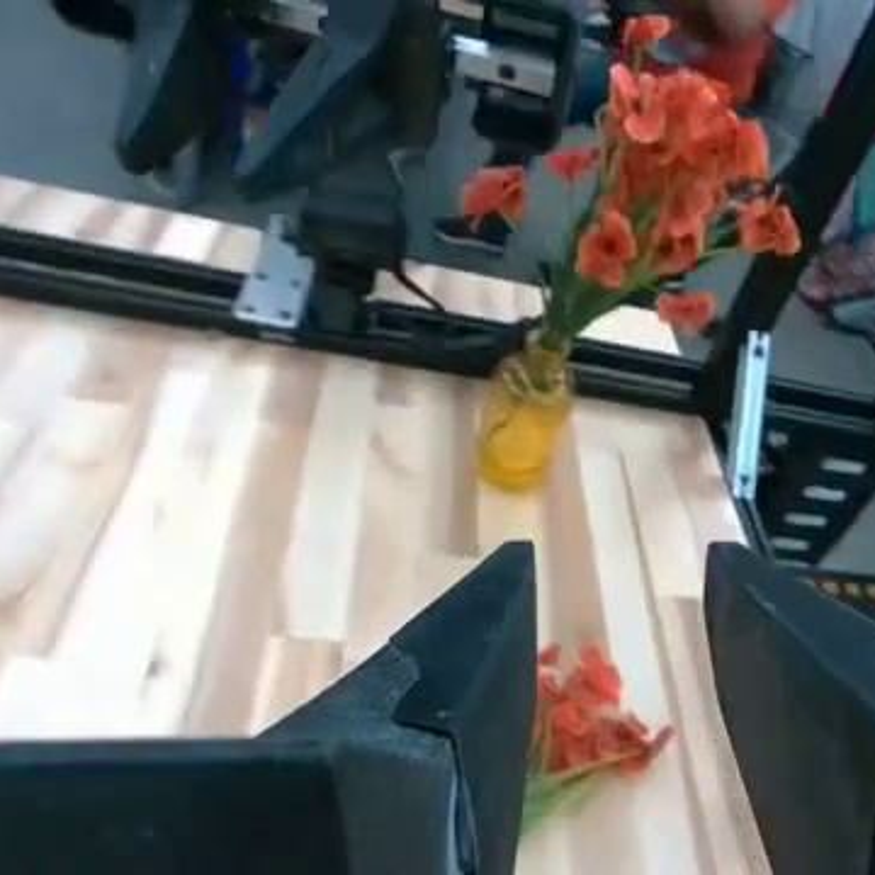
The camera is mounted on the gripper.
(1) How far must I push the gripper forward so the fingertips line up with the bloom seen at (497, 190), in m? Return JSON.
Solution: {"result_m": 0.346}
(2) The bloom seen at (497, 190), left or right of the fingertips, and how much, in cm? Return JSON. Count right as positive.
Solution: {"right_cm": -4.0}
